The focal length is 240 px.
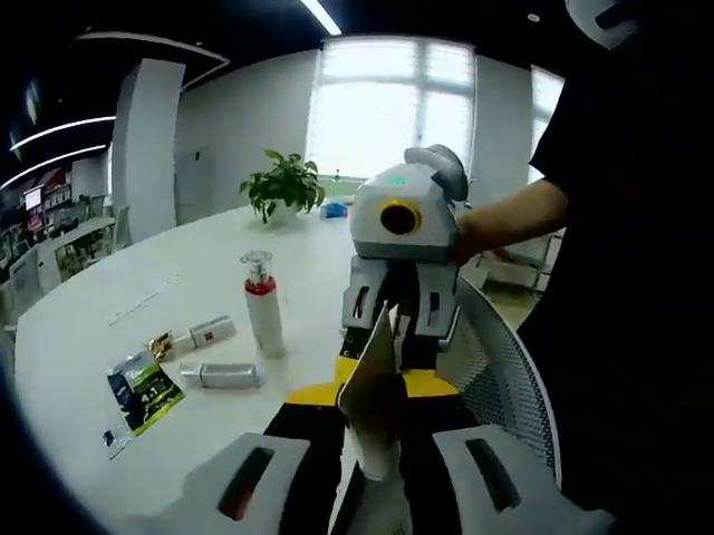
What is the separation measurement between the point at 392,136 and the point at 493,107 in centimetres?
118.3

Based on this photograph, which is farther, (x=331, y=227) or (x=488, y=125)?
(x=488, y=125)

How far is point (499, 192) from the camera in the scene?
6.755 feet

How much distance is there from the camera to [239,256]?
2.278 feet

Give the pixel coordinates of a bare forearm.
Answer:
(509, 217)

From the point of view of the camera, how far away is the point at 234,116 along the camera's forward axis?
2377 millimetres

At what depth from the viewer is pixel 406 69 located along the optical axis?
1.853 m

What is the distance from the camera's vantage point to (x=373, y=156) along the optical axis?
7.575ft

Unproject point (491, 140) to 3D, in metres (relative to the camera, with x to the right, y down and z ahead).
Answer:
(1.335, -1.292, 1.902)

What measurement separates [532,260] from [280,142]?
3117mm

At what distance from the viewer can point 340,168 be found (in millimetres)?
2431

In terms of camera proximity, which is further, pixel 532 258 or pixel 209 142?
pixel 209 142

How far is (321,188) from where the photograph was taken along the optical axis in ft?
3.707

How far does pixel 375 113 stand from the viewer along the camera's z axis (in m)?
2.129

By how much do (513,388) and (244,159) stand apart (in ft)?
10.752

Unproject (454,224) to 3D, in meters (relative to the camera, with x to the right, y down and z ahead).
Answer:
(0.064, -0.029, 0.151)

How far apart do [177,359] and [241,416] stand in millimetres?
168

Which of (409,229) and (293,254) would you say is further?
(293,254)
